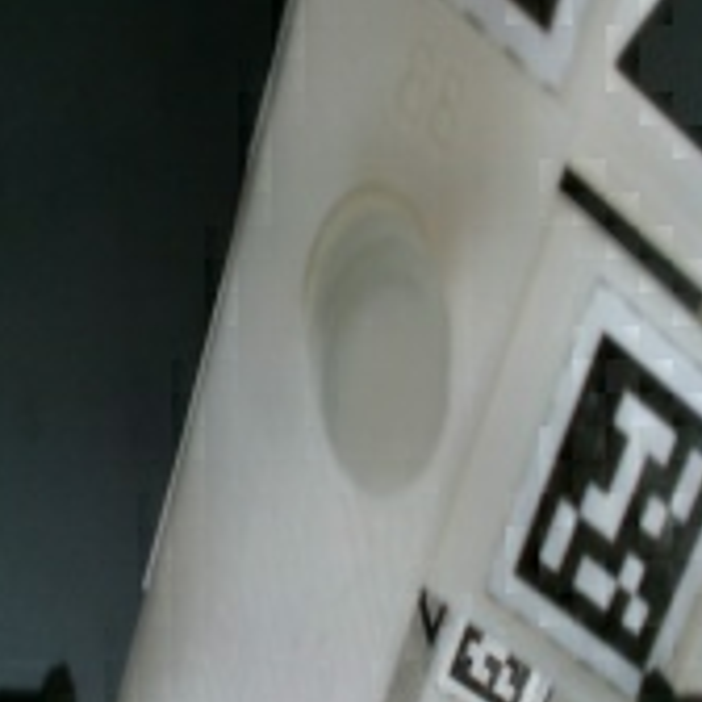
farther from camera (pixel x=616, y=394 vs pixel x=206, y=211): pixel x=206, y=211
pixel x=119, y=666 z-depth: 19.4cm
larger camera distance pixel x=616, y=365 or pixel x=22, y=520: pixel x=22, y=520
